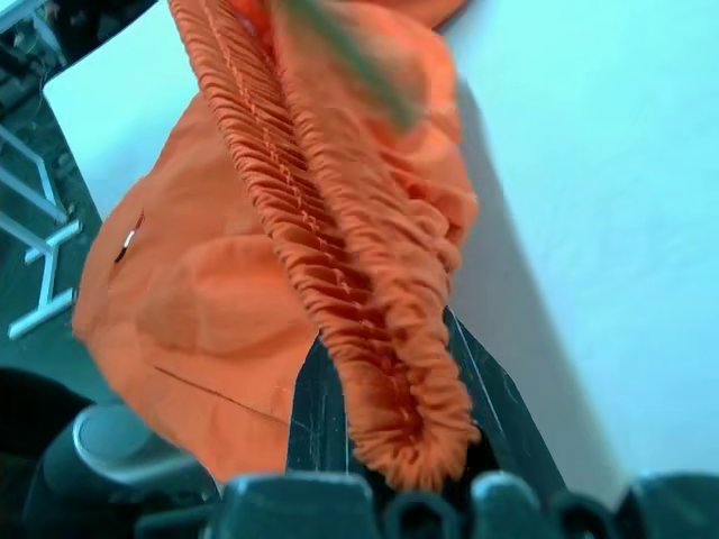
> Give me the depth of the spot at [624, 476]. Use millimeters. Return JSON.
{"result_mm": 140}
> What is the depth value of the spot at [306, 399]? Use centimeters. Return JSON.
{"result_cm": 6.4}
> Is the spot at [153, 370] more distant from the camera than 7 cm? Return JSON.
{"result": true}
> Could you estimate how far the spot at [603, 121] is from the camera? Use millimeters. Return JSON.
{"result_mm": 217}
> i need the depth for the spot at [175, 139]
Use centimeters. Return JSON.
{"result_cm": 29.1}
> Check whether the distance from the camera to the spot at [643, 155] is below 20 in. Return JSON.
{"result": true}
